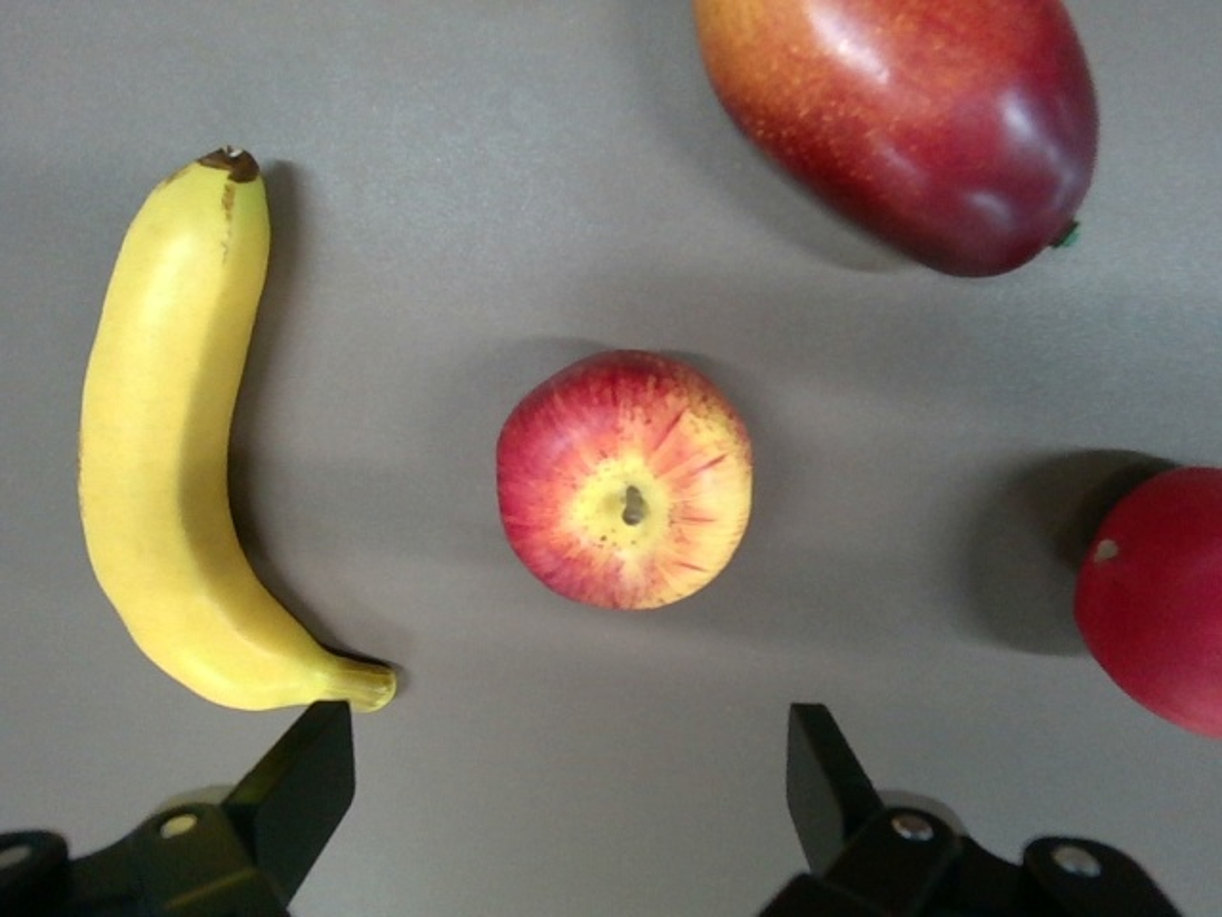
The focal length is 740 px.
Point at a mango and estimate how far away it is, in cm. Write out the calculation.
Location: (898, 115)
Edge pixels: (749, 138), (1096, 138)
Apparent size = 1096 - 749 = 347 px
True size ≈ 8.3 cm
Distance = focal length · true size / apparent size = 740 · 8.3 / 347 = 17.7 cm
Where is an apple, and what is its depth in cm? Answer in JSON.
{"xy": [625, 480], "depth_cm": 19.1}
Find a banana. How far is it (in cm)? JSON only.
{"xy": [163, 440], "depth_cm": 22.4}
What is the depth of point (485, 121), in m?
0.226
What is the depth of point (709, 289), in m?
0.236
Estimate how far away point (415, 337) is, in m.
0.246
